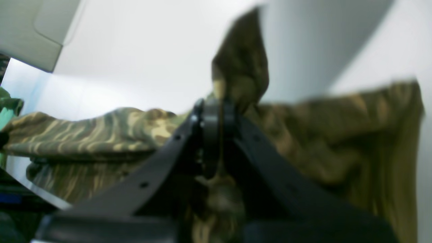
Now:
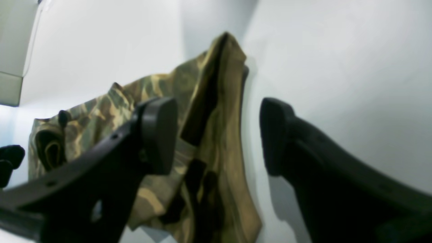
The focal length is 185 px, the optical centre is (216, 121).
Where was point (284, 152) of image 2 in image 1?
on the gripper
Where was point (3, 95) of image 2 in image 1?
[40, 58]
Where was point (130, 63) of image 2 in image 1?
[185, 74]
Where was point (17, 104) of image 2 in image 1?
[51, 71]
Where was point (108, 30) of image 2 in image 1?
[166, 31]
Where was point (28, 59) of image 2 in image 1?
[72, 29]
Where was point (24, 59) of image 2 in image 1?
[67, 28]
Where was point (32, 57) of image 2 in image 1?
[76, 29]
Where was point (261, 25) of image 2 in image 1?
[344, 87]
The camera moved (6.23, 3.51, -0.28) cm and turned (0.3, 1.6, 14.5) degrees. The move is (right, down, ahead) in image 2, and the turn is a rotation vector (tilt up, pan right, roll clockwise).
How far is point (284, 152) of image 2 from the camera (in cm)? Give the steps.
Same point in image 1: it moves with the camera, so can't triangulate
Depth by eye: about 8.4 cm
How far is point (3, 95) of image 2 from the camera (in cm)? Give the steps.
Same point in image 1: (40, 58)
Lens distortion: too large to triangulate
Depth by eye: about 58.6 cm
